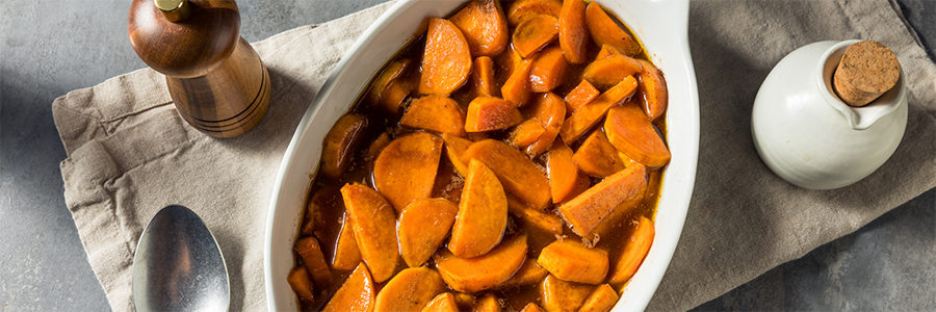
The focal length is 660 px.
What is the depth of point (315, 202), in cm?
37.0
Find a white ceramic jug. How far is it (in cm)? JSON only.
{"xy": [824, 122], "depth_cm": 36.1}
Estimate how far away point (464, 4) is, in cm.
39.2
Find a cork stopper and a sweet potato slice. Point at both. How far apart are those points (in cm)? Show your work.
Cork stopper: pixel (865, 73), depth ≈ 33.4 cm
Sweet potato slice: pixel (372, 229), depth ≈ 35.1 cm
Gap in the image plane ≈ 26.4 cm
Depth gap = 35.1 − 33.4 = 1.7 cm
Total distance = √(gap in the image plane² + depth gap²) = √(26.4² + 1.7²) = 26.5 cm
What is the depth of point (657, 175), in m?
0.381
